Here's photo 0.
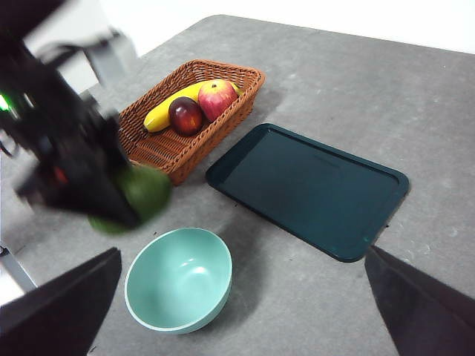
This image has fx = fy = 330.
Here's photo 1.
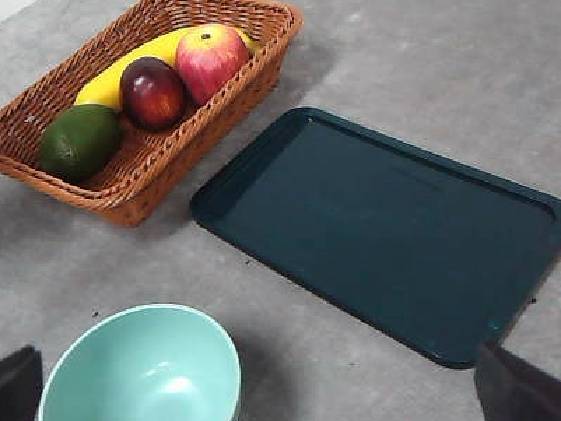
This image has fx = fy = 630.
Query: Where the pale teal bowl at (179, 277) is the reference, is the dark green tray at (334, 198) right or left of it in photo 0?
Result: Right
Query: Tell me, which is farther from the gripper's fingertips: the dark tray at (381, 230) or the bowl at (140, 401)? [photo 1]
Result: The dark tray
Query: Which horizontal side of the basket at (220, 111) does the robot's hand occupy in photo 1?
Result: Right
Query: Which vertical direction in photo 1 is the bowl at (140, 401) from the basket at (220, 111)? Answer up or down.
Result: Down
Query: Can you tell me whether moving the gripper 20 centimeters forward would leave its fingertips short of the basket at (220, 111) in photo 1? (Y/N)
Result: Y
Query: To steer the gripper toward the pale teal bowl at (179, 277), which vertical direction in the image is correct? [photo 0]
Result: Down
